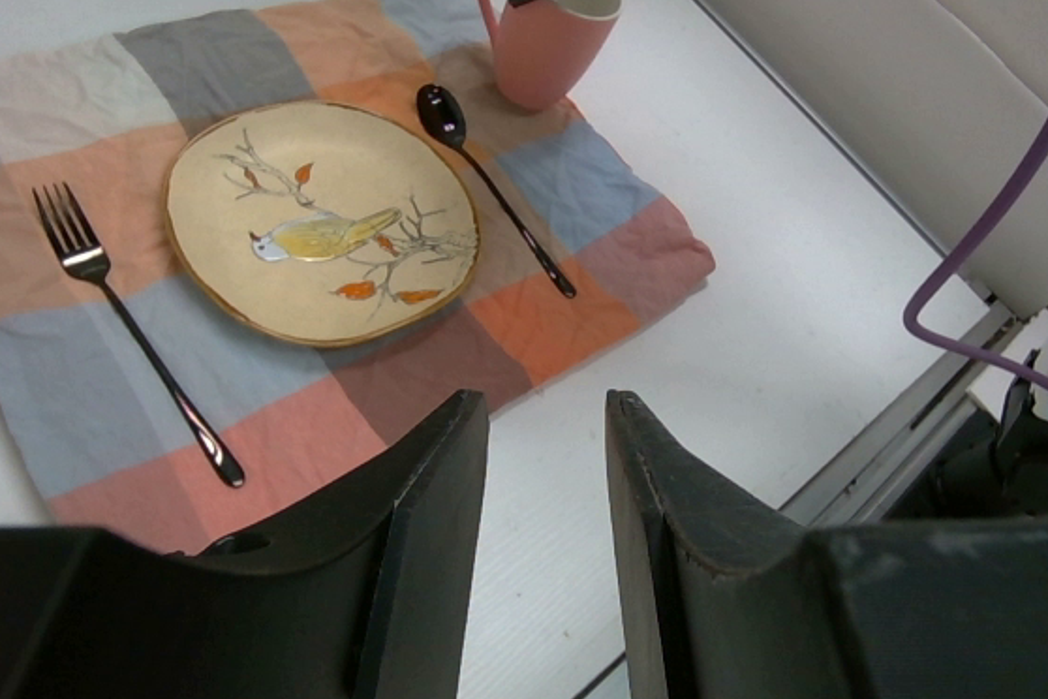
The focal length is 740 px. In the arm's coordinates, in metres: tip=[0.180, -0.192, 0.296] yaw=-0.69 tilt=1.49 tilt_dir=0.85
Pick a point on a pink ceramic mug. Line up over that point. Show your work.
Pink ceramic mug: at (547, 40)
Spot straight below the gripper: (378, 654)
Offset right in the image ~ 0.054 m
Offset up in the image ~ 0.403 m
Image right, in the arm's axes = (cos(yaw), sin(yaw)) = (cos(-0.69), sin(-0.69)) = (0.771, -0.637)
Image up, in the arm's axes = (-sin(yaw), cos(yaw)) = (0.637, 0.771)
Move = offset right * image right + offset up * image up = 0.054 * (0.771, -0.637) + 0.403 * (0.637, 0.771) = (0.298, 0.276) m
Goal = tip + move = (0.180, -0.192) + (0.298, 0.276) = (0.478, 0.084) m
Distance to move = sqrt(0.298**2 + 0.276**2) = 0.406 m
Lined up before the move (within 0.02 m)? 0.406 >= 0.02, so no
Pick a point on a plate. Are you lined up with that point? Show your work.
Plate: at (316, 218)
Spot straight below the gripper: (378, 654)
Offset right in the image ~ -0.080 m
Offset up in the image ~ 0.265 m
Image right, in the arm's axes = (cos(yaw), sin(yaw)) = (cos(-0.69), sin(-0.69)) = (0.771, -0.637)
Image up, in the arm's axes = (-sin(yaw), cos(yaw)) = (0.637, 0.771)
Move = offset right * image right + offset up * image up = -0.080 * (0.771, -0.637) + 0.265 * (0.637, 0.771) = (0.107, 0.255) m
Goal = tip + move = (0.180, -0.192) + (0.107, 0.255) = (0.287, 0.063) m
Distance to move = sqrt(0.107**2 + 0.255**2) = 0.277 m
Lined up (within 0.02 m)? 0.277 >= 0.02, so no
